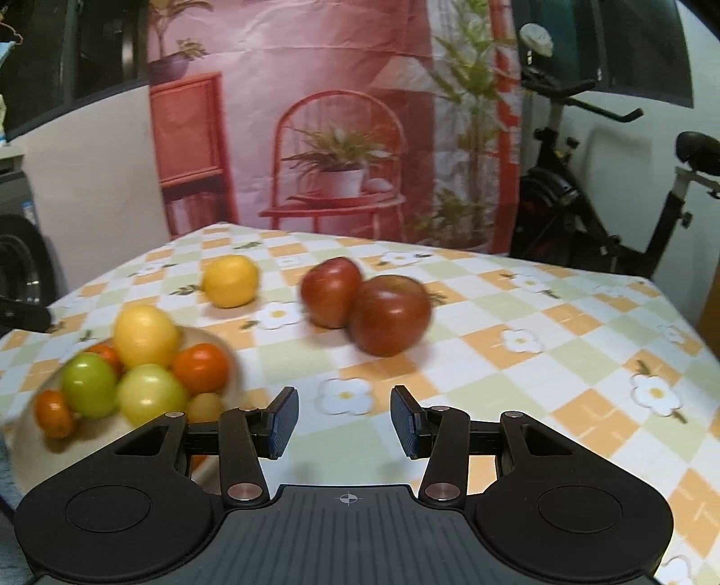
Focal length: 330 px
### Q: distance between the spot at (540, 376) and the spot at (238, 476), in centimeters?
23.7 centimeters

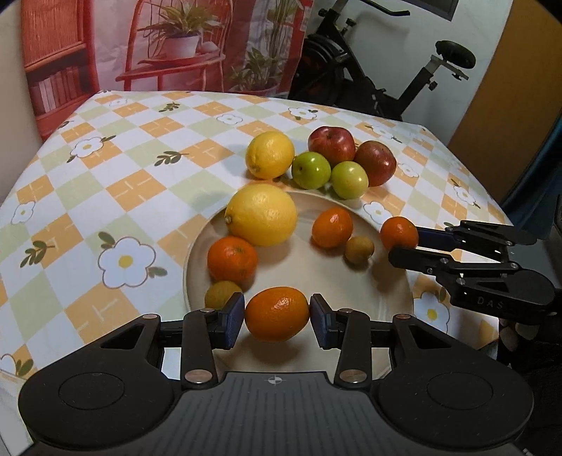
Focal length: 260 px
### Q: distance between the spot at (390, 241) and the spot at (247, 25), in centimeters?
107.2 centimeters

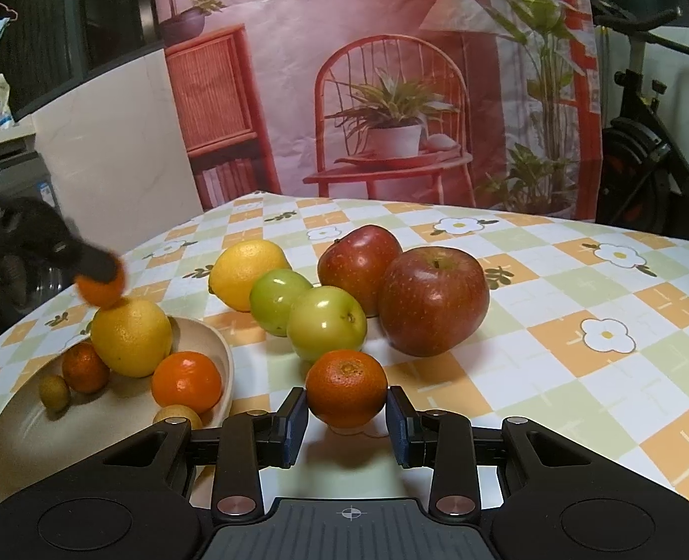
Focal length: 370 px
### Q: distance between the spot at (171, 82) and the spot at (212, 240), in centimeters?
56.7 centimeters

